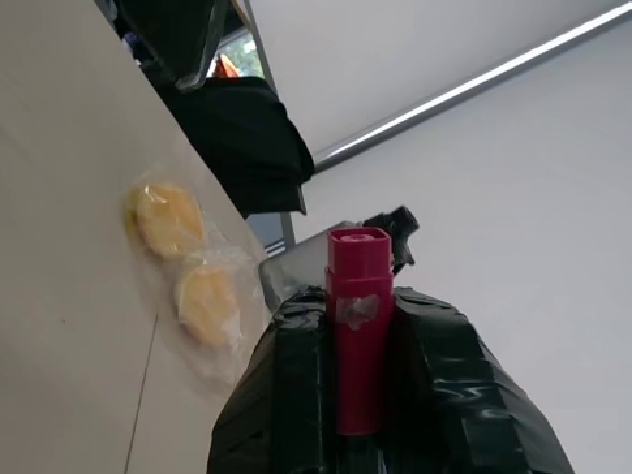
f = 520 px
Operator: Give an estimate of the distance between the spot at pixel (x=430, y=116) and the pink cap at (x=357, y=323).
Robot: The distance is about 117.2 cm.
Operator: in the picture how much farther away the spot at pixel (x=430, y=116) is than the pink cap at (x=357, y=323)
Robot: I'd say 110.7 cm.
Operator: From the camera's point of view, is the spot at pixel (x=228, y=285) or the spot at pixel (x=405, y=343) farther away?
Robot: I'd go with the spot at pixel (x=228, y=285).
